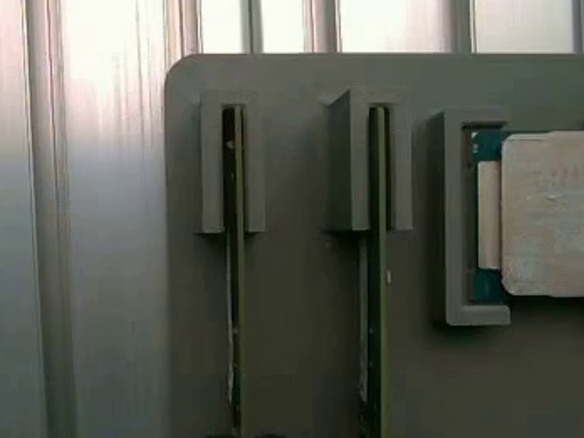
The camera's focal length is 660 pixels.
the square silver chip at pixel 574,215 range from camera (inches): 7
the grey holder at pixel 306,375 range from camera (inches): 7
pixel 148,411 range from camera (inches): 7
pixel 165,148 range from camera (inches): 7
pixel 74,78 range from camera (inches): 7
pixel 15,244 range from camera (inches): 7
